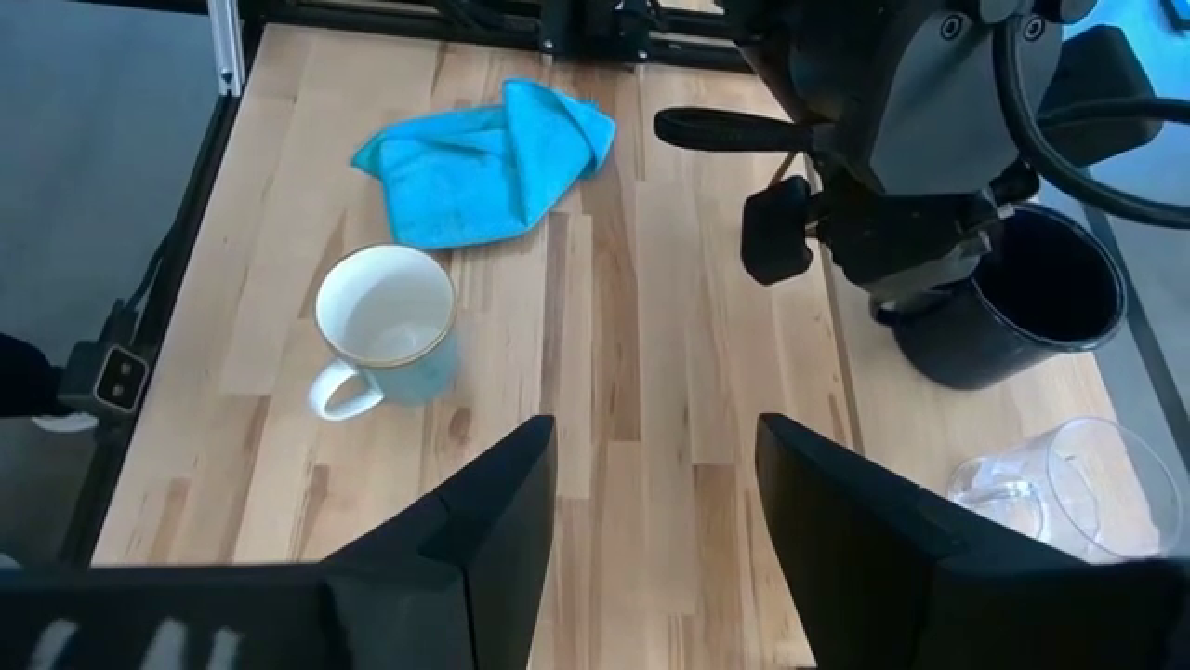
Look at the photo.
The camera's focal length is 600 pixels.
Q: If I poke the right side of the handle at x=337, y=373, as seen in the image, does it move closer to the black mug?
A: No.
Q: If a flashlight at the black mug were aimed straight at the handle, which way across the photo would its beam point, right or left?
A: Left.
